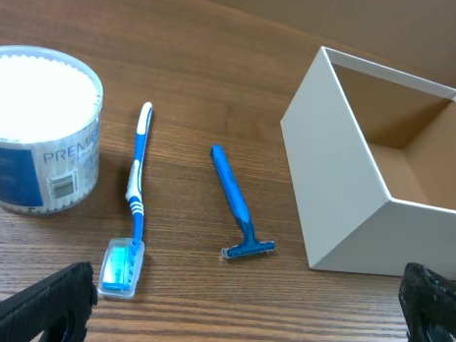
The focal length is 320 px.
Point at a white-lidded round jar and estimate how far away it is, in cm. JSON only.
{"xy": [24, 127], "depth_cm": 17.3}
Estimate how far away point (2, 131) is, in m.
0.166
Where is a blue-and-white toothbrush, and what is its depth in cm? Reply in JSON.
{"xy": [136, 186], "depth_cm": 25.0}
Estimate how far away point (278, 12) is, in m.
0.571
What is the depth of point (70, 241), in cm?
21.6
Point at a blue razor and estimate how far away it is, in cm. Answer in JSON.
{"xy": [234, 199], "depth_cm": 26.9}
